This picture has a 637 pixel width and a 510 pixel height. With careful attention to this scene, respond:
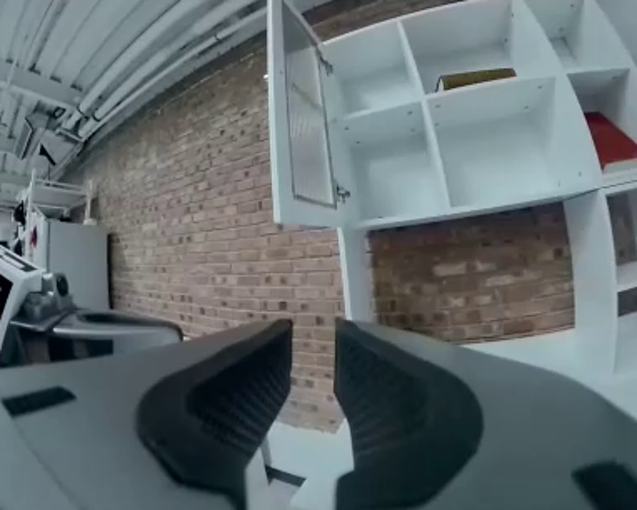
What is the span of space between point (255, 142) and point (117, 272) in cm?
158.0

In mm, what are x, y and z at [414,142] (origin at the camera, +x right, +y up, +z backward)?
(344, 388, -796)

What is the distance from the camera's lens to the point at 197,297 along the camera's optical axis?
1341 mm

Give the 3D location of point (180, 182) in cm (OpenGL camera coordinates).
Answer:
(-84.5, 41.6, -137.9)

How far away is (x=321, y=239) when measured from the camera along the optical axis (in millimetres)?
1046

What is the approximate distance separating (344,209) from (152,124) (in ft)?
5.799

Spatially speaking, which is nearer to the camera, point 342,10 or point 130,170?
point 342,10

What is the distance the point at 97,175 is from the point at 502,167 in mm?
3094

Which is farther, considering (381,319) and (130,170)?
(130,170)

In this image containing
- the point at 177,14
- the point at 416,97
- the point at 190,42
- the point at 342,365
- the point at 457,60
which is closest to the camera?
the point at 342,365

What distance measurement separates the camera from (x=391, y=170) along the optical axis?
0.838 metres

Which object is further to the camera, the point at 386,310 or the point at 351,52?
the point at 386,310

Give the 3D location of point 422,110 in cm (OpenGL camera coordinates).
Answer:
(29.1, 38.6, -58.6)

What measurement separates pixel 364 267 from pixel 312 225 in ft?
1.281

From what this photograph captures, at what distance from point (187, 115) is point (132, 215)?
2.821ft

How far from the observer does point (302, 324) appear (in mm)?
1098

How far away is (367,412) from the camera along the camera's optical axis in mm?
98

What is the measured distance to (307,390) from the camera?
1.103 m

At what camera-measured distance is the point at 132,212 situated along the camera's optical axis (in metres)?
1.613

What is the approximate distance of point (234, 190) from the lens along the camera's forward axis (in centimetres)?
121.5

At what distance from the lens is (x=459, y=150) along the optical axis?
2.451 feet

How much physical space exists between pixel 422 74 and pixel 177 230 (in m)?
1.507

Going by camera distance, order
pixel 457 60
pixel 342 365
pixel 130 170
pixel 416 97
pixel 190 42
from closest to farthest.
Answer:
pixel 342 365, pixel 416 97, pixel 457 60, pixel 190 42, pixel 130 170
